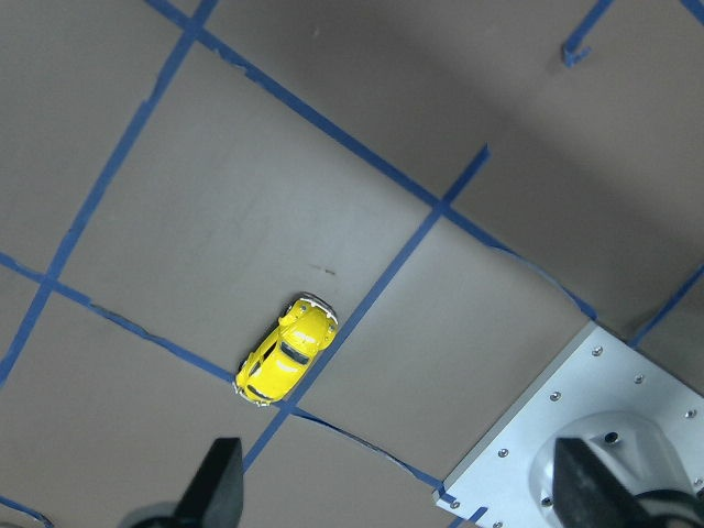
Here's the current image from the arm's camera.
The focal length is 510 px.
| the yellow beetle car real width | 45 mm |
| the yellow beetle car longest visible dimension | 113 mm |
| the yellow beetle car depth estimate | 437 mm |
